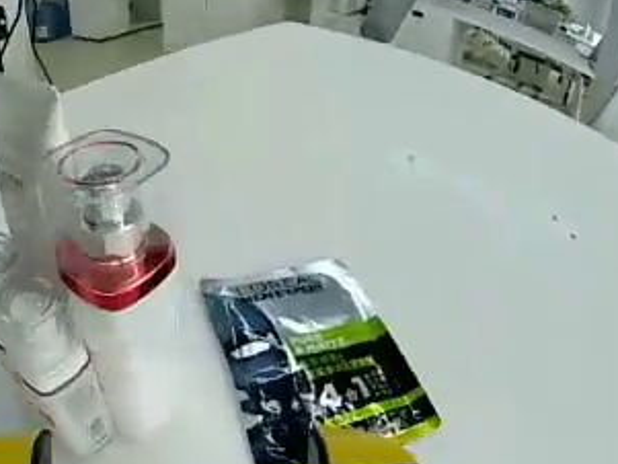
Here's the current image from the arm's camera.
The spot at (300, 302) nearer to the lens than the spot at (493, 241)?
A) No
B) Yes
Answer:
B
Find the depth of the spot at (524, 138).
A) 44.8cm
B) 98.0cm
C) 30.3cm
D) 66.3cm
Answer:
D
Is the spot at (345, 124) in front of the spot at (89, 200), as seen from the camera?
A) No
B) Yes
Answer:
A
I'm wondering how far the spot at (337, 290) is from the spot at (300, 302).
Answer:
3.3cm
